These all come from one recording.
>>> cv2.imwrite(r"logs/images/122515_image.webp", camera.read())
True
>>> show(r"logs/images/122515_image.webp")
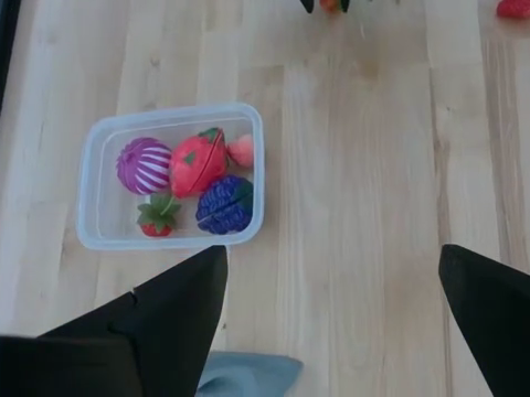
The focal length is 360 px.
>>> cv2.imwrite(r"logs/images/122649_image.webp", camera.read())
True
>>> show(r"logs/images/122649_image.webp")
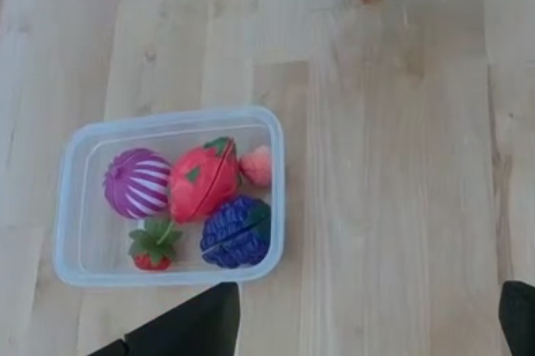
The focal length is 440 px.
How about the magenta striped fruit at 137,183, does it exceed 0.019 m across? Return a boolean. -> true
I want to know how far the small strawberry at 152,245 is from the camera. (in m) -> I'd estimate 0.32 m.
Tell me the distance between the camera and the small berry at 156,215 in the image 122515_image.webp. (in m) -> Depth: 0.32 m.
